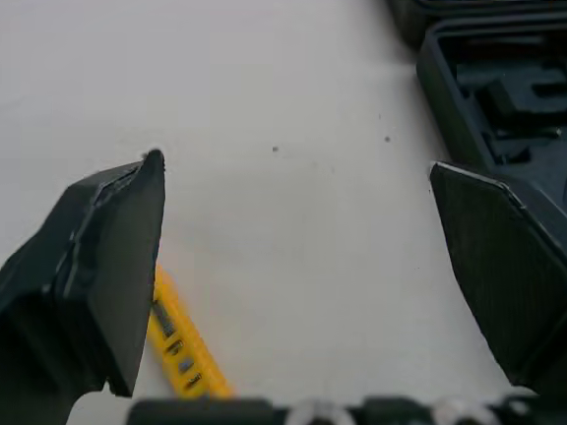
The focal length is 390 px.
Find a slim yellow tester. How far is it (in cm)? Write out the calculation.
Position in the image: (179, 337)
Edge pixels: (156, 352), (196, 329)
Span in pixels = sqrt((196 - 156)^2 + (352 - 329)^2) = 46 px
True span: about 1.9 cm
Distance = focal length * true span / span in pixels = 390 * 1.9 / 46 = 16.1 cm
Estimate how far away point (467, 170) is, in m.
0.084
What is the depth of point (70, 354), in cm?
6.1
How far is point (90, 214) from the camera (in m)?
0.062
